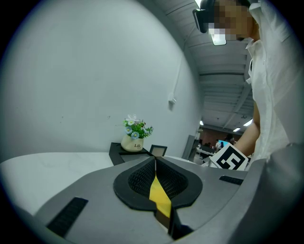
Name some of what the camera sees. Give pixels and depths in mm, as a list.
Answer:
- box [117, 151]: 306 mm

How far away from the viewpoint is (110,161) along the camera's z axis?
31.6cm

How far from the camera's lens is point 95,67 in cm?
25.6

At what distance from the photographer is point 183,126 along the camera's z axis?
1115mm

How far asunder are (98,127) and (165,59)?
0.809 meters

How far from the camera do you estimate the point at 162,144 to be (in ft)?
2.560

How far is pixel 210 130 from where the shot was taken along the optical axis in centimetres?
411.0

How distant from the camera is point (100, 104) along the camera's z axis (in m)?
0.324

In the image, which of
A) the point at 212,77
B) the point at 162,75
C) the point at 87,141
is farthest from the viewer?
the point at 212,77

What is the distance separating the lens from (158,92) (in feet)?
1.957

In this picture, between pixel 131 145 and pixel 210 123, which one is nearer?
pixel 131 145

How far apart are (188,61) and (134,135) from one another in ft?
4.528

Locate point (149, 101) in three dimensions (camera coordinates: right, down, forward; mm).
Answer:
(-26, -158, 549)

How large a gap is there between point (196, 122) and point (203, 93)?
3.429 ft

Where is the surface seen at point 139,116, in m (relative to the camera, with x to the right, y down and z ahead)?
(-0.099, -0.035, 0.510)

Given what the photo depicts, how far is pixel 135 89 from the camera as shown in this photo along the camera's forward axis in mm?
447

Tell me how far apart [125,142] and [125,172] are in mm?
314

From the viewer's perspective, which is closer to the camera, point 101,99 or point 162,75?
point 101,99
